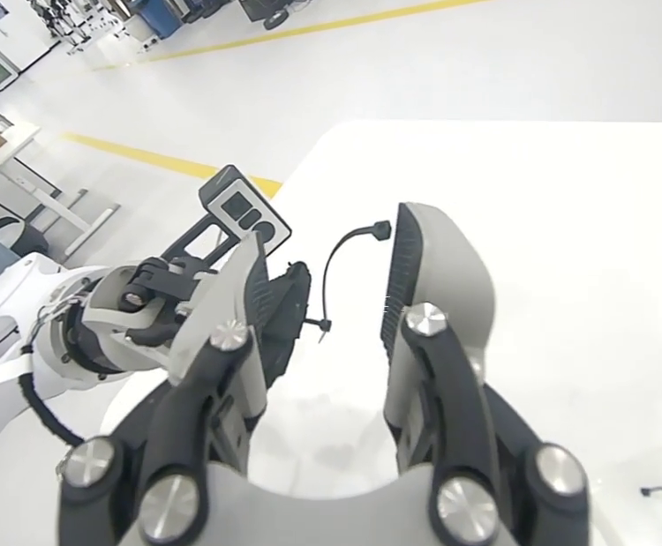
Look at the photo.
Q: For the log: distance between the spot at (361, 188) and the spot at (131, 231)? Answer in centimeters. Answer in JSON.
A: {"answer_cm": 220.4}
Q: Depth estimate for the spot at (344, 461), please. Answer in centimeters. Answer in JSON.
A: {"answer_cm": 36.2}
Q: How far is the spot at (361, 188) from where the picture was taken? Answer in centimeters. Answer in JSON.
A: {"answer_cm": 56.1}
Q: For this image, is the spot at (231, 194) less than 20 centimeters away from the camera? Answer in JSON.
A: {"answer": false}
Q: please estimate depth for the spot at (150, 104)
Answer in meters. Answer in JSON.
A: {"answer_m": 3.651}
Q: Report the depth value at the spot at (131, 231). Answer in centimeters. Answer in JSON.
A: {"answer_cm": 236.1}
